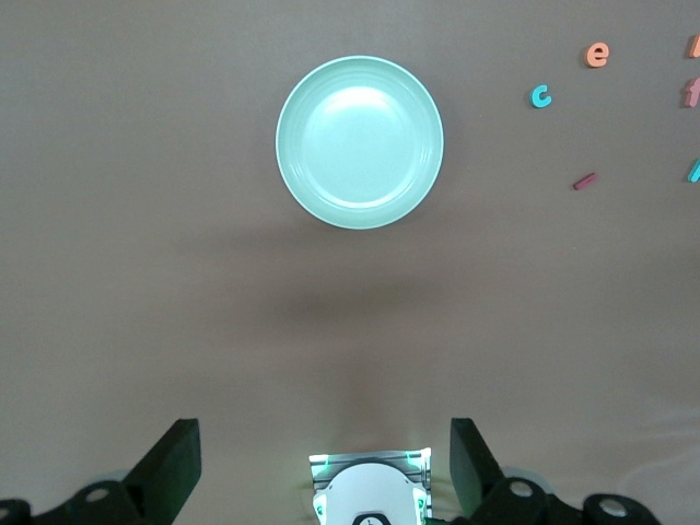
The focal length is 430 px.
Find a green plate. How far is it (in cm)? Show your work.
Pixel: (361, 141)
Edge pixels: (321, 219), (398, 65)
Span in the image = sqrt((398 - 321)^2 + (219 - 65)^2) = 172 px
Physical span: about 19.6 cm
Depth = focal length * physical span / span in the image = 430 * 19.6 / 172 = 49.0 cm
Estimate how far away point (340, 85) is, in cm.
49.1
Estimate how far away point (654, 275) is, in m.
0.591
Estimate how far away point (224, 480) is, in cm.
69.0
